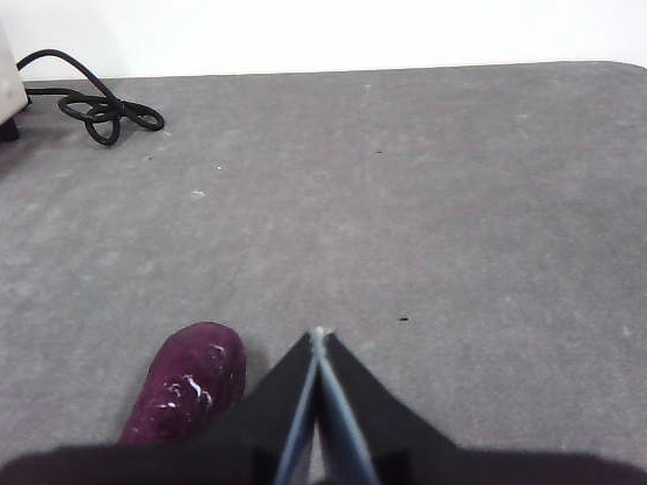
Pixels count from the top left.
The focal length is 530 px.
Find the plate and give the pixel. I don't see any plate in this image.
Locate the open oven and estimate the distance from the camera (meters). I don't see any open oven in this image.
